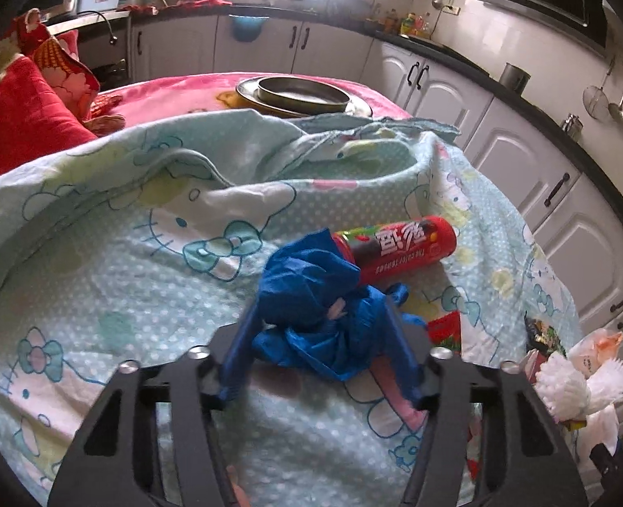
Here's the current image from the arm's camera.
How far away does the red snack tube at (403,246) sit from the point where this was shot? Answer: 0.141 m.
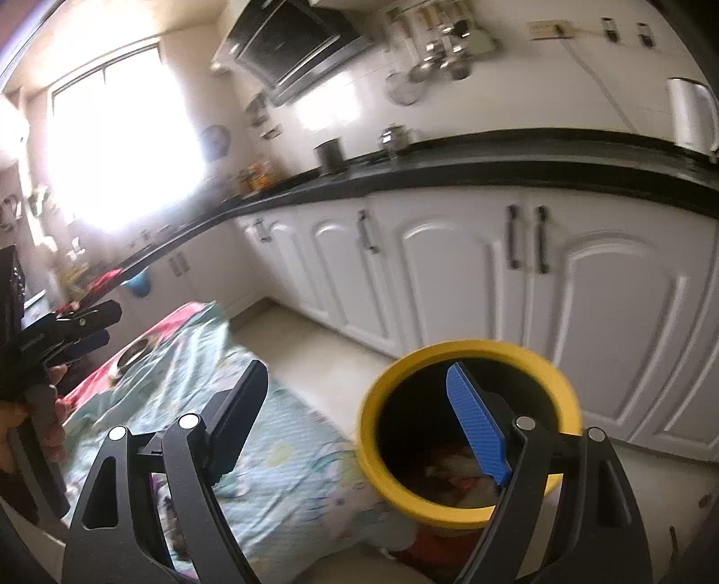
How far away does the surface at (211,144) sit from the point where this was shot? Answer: 1.756 m.
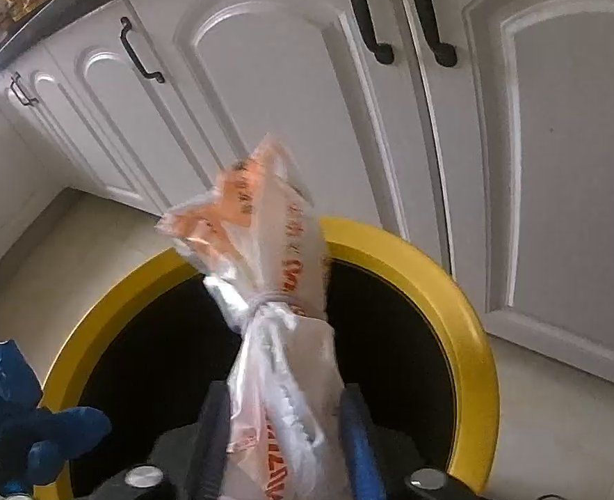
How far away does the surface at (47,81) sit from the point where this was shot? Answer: 0.873 m.
